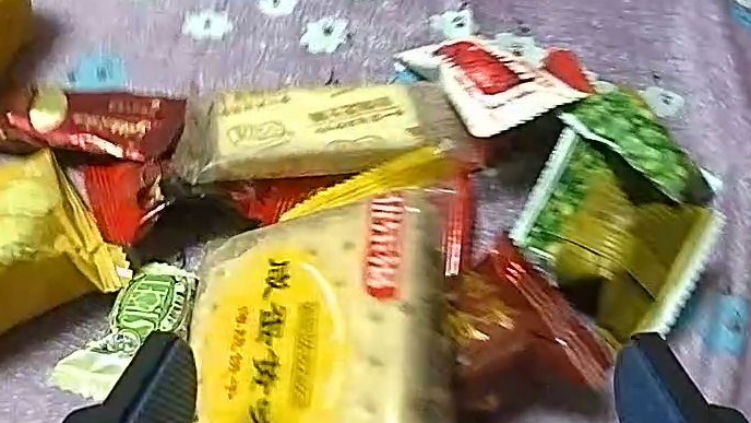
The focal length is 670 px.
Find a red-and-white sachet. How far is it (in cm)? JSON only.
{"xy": [501, 82], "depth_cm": 21.7}
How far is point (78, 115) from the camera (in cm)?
20.4
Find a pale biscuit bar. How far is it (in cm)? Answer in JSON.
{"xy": [305, 126], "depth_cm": 20.4}
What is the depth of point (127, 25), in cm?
25.7
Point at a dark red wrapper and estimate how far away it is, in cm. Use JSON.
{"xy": [86, 120], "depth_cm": 20.3}
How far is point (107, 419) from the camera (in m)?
0.08
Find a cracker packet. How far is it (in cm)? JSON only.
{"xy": [321, 407], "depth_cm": 12.5}
